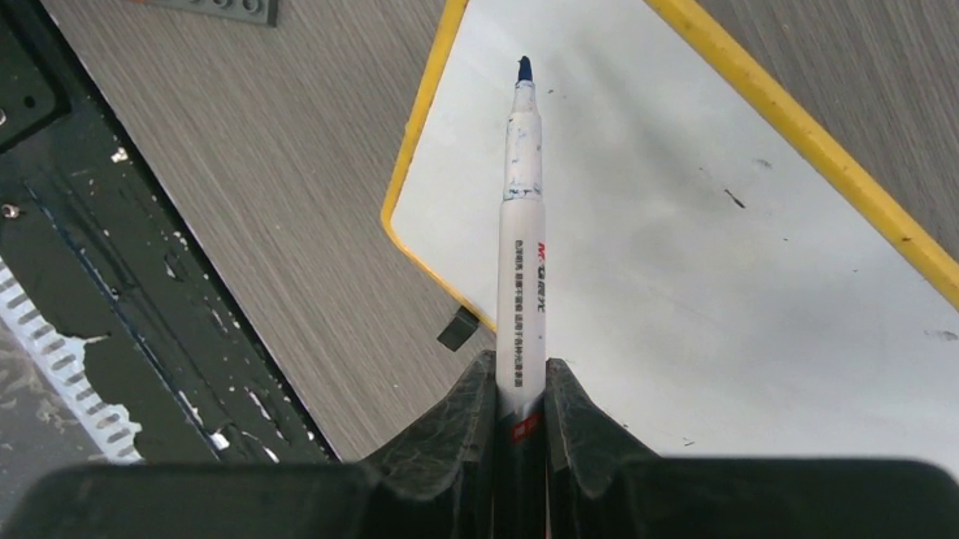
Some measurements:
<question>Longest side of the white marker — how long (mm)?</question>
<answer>~81 millimetres</answer>
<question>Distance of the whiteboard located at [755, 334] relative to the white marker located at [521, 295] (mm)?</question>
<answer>~104 millimetres</answer>
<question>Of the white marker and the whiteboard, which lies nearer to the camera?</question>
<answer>the white marker</answer>
